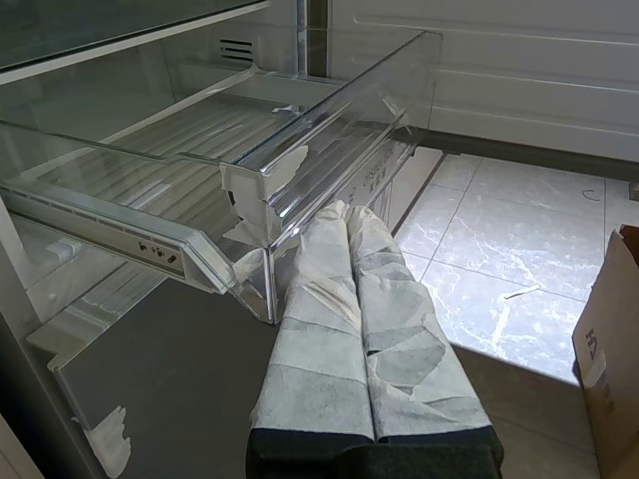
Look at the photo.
Query: Which is at a greater distance from the camera, the surface at (x=588, y=406) or the surface at (x=338, y=151)? Use a full sentence.
Result: Of the two, the surface at (x=588, y=406) and the surface at (x=338, y=151), the farther is the surface at (x=588, y=406).
Query: nearer the camera? the surface at (x=254, y=249) or the surface at (x=223, y=470)
Use a full sentence.
Result: From the camera's viewpoint, the closer of the surface at (x=254, y=249) and the surface at (x=223, y=470) is the surface at (x=254, y=249).
Query: how far is the surface at (x=362, y=40) from the surface at (x=588, y=406) in real life
Use a full sentence.
Result: The direct distance between the surface at (x=588, y=406) and the surface at (x=362, y=40) works out to 115.3 centimetres.
Query: Where along the depth axis is the surface at (x=362, y=40), counting from the camera? Answer in a sentence.
Result: The camera's distance to the surface at (x=362, y=40) comes out to 66.5 centimetres.
Query: How far apart, point to point, are the surface at (x=559, y=285) and the surface at (x=338, y=151)? Use a full sentence.
Result: The distance separating the surface at (x=559, y=285) and the surface at (x=338, y=151) is roughly 153.9 centimetres.
Query: What is the depth value of the surface at (x=524, y=320)? Tell me briefly.
Result: The surface at (x=524, y=320) sits 153.5 centimetres from the camera.
Query: Find the depth of the surface at (x=559, y=285). Use a full sentence.
Result: The surface at (x=559, y=285) has a depth from the camera of 165.9 centimetres.
